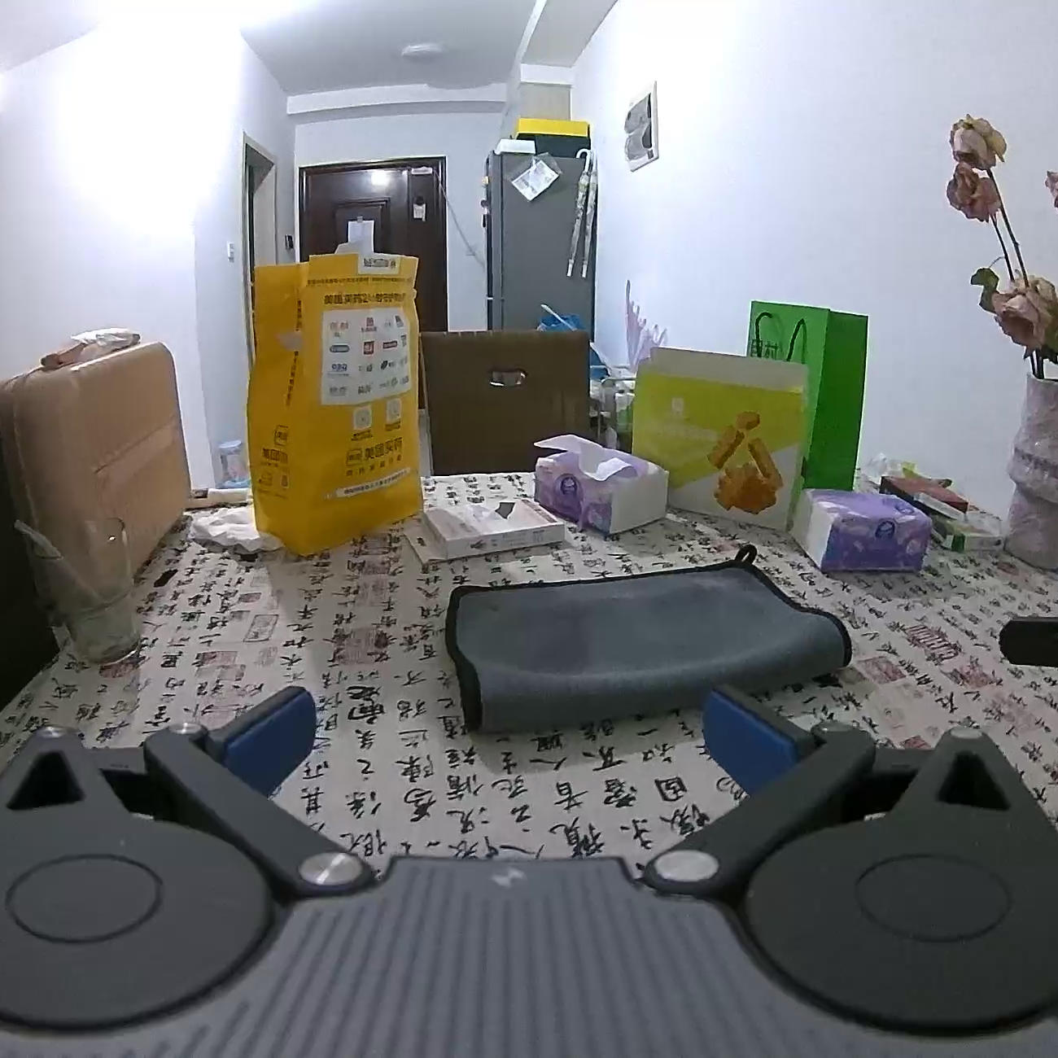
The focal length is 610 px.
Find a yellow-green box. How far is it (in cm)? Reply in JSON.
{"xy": [727, 440], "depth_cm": 68.3}
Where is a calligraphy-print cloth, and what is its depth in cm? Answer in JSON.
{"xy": [369, 652], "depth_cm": 46.2}
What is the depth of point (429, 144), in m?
4.032
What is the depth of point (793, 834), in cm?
6.5
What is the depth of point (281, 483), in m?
0.616
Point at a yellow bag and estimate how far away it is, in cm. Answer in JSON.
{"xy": [336, 408], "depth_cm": 57.4}
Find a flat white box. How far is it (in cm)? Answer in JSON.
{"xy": [491, 530], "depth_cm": 63.3}
